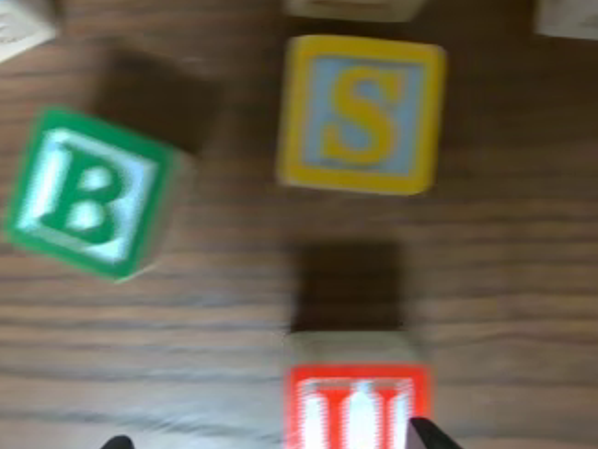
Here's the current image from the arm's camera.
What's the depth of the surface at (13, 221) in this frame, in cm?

12.2 centimeters

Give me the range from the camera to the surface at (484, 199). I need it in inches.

6.1 inches

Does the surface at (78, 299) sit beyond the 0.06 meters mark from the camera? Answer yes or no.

yes

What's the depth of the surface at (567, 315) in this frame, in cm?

15.7 centimeters

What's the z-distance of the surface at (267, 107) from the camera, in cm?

15.3 centimeters

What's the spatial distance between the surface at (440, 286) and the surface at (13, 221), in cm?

10.4 centimeters

